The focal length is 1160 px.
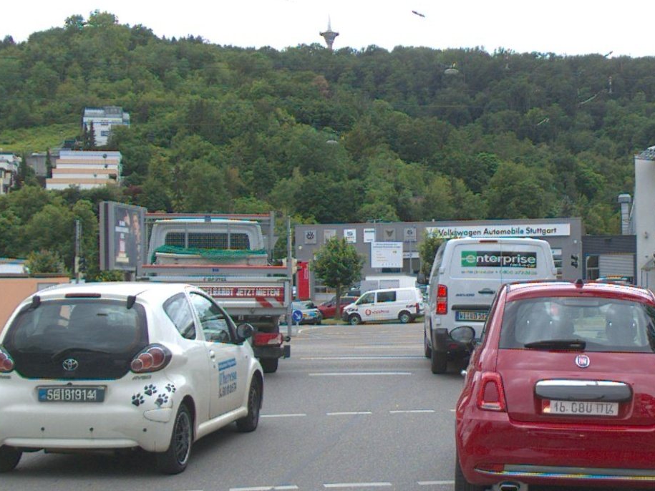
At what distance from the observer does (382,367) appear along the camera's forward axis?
61.2 feet

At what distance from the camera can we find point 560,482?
6.77m

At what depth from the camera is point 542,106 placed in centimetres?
2807

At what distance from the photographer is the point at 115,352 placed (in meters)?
8.64

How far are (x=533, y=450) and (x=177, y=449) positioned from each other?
320 cm

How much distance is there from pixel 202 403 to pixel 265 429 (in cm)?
215

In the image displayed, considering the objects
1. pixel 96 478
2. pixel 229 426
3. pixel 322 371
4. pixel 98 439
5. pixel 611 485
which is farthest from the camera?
pixel 322 371

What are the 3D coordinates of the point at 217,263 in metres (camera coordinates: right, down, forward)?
(-1.67, 0.25, 17.85)

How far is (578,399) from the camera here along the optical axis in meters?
6.83

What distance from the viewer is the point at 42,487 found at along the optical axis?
8.79 metres

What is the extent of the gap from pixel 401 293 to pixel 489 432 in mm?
60578

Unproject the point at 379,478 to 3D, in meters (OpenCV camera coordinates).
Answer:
(0.39, 1.69, 8.78)

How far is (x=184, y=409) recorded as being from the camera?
9175 mm

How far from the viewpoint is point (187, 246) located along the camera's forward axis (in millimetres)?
18466

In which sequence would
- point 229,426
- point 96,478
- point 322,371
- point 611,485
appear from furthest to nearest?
point 322,371, point 229,426, point 96,478, point 611,485

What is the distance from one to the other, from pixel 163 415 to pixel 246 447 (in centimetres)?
208

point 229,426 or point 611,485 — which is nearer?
point 611,485

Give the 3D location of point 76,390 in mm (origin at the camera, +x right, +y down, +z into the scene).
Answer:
(-1838, 1016, 8666)

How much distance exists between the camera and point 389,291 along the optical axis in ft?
221

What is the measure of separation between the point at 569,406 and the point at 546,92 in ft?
84.5

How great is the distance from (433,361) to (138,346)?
37.7 ft

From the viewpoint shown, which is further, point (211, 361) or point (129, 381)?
point (211, 361)

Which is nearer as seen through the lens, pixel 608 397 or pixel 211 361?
pixel 608 397
